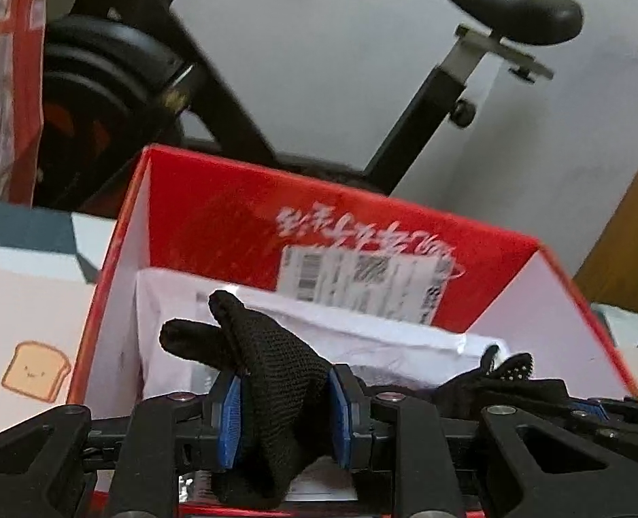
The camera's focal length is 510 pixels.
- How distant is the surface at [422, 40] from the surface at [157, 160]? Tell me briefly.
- Estimated: 35.4 inches.
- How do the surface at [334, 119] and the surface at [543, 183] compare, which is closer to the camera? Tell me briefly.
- Should be the surface at [543, 183].
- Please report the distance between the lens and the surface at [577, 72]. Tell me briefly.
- It's about 32.3 inches away.
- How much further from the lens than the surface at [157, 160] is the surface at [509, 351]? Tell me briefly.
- 2.8 inches.
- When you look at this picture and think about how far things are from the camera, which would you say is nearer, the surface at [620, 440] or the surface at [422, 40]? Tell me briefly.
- Pretty sure it's the surface at [620, 440].
